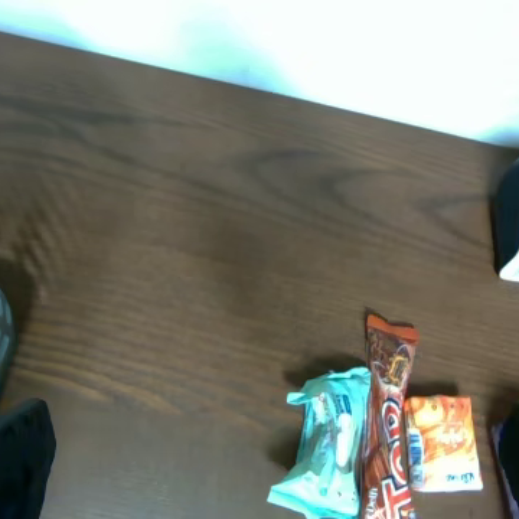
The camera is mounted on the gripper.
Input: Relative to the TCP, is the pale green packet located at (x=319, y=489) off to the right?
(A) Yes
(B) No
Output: A
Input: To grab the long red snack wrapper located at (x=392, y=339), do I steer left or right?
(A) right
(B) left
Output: A
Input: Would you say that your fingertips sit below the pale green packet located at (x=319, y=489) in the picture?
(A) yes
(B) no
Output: B
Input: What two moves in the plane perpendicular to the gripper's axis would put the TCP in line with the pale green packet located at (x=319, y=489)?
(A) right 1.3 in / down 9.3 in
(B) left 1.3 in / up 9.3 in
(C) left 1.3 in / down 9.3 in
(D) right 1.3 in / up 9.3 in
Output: A
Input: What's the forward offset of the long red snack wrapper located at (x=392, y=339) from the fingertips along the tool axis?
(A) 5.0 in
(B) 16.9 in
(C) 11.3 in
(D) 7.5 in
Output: C
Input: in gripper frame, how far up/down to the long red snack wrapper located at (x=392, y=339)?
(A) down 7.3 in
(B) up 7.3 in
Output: A
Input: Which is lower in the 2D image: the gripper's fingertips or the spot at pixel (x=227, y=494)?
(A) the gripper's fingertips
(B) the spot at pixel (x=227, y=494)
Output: B
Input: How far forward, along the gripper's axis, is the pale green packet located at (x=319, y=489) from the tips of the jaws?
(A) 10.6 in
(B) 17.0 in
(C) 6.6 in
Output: C
